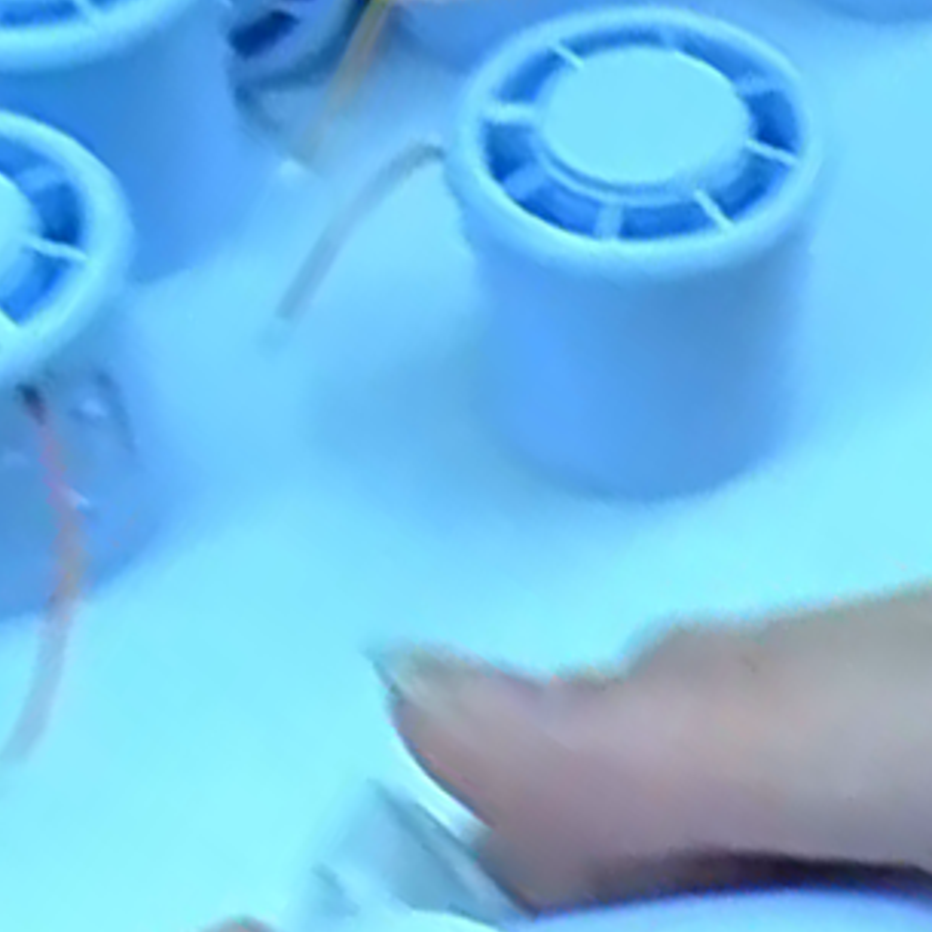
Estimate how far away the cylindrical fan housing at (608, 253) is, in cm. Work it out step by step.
Edges: (637, 7), (637, 500)
True span ≈ 7.6 cm
Span in the image = 500 - 7 = 493 px
Focal length ≈ 2090 px
Depth = focal length · true span / span in the image = 2090 · 7.6 / 493 = 32.2 cm
